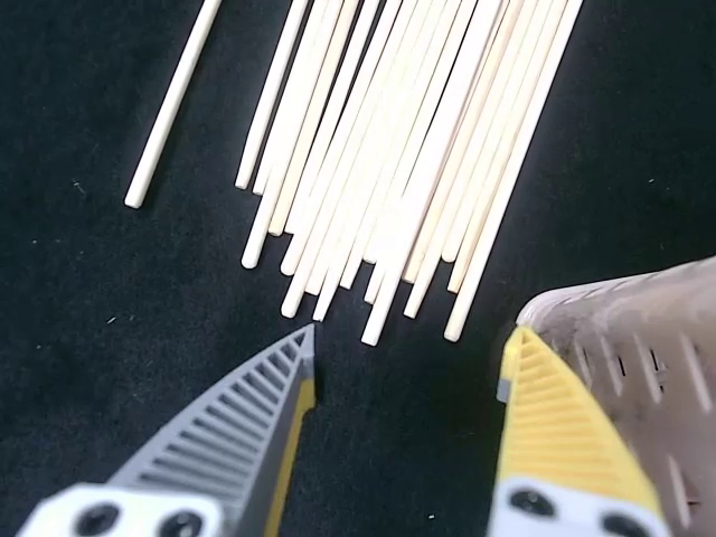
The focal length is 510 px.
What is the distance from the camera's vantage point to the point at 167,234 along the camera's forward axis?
0.192 metres

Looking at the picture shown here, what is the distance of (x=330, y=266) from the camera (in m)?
0.189

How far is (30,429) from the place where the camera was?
0.591 feet

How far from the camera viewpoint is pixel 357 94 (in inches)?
7.84

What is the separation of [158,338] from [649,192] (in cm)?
19.4

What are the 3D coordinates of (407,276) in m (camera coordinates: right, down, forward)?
(0.023, 0.006, 0.189)

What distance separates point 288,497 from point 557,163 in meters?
0.159

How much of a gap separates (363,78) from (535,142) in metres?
0.072

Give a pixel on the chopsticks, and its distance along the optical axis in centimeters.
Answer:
[392, 147], 19.6 centimeters

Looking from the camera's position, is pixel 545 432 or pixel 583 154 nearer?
pixel 545 432

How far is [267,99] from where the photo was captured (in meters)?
0.200

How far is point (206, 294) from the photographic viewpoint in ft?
0.617

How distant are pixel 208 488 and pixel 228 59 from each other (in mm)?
172

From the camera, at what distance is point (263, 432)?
0.094 metres

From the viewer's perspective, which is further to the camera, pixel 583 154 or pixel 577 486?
pixel 583 154

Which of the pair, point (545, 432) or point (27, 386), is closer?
point (545, 432)

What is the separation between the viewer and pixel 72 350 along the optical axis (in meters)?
0.184

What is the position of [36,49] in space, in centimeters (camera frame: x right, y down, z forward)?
(-12.4, -8.5, 20.4)
